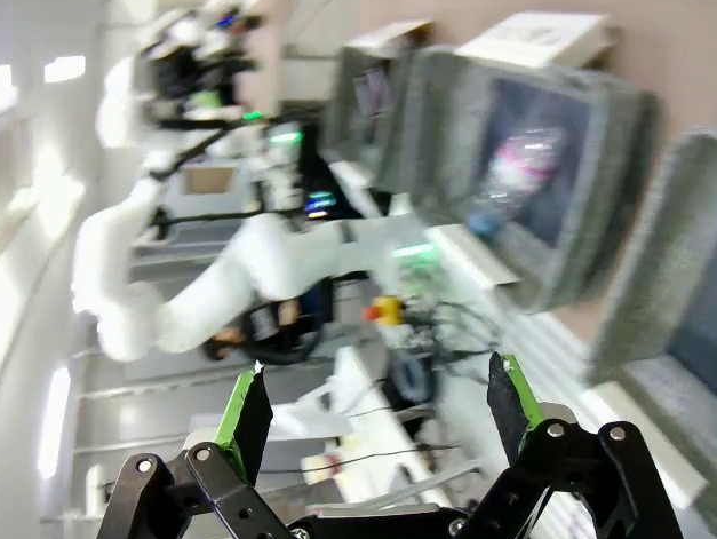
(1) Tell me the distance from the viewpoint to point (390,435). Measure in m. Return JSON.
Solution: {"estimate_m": 0.95}
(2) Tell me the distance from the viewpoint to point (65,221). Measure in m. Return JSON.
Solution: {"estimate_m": 3.06}
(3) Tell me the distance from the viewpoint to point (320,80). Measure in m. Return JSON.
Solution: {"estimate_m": 2.48}
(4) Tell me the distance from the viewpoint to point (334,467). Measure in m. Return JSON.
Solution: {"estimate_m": 1.20}
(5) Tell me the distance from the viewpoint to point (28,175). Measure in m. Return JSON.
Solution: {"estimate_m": 2.32}
